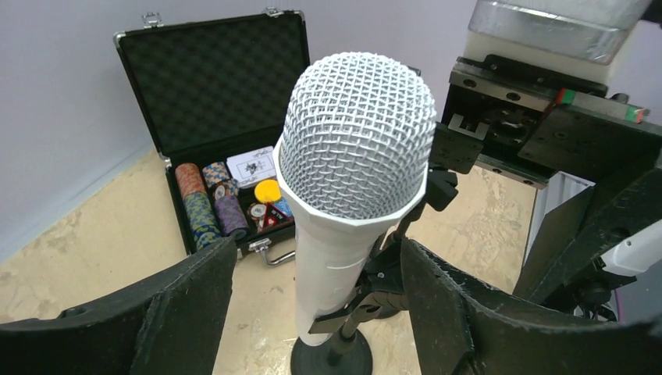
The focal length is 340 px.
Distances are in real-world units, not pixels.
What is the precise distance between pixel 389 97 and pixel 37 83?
0.587 metres

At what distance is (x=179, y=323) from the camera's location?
9.3 cm

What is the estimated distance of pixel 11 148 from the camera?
1.545ft

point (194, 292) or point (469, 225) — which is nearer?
point (194, 292)

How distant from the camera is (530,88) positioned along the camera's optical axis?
141 mm

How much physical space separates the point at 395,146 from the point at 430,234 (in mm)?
531

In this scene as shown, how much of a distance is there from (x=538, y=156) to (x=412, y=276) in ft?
0.305

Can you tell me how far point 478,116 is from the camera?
174 mm

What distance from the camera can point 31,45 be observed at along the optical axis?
444mm

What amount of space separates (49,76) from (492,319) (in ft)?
2.072

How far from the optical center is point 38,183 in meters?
0.521

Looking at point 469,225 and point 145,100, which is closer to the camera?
point 145,100

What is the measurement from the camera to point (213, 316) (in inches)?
4.68

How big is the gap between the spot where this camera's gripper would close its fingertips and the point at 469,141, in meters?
0.101

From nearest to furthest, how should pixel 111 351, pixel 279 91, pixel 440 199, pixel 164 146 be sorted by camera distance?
pixel 111 351
pixel 440 199
pixel 164 146
pixel 279 91

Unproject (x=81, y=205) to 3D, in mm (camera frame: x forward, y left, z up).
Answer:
(560, 430, -26)

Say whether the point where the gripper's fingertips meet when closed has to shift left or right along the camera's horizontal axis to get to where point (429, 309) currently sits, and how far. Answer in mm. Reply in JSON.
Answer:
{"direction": "right", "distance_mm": 37}

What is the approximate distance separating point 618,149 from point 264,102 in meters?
0.575

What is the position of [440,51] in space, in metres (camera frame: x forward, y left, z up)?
(0.650, -0.203, 0.271)

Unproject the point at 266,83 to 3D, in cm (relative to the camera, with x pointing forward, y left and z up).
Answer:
(61.6, 12.8, 19.7)

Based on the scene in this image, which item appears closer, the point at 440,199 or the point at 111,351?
the point at 111,351

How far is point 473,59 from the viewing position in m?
0.150

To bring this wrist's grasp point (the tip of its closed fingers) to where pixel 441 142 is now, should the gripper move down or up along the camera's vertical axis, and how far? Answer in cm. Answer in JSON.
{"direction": "up", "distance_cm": 5.2}

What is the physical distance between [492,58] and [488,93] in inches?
0.69

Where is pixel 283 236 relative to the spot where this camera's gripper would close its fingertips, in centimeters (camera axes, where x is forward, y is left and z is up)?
(39.0, 7.6, -4.9)

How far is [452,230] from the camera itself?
1.979ft

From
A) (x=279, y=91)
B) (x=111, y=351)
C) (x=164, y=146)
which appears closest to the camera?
(x=111, y=351)
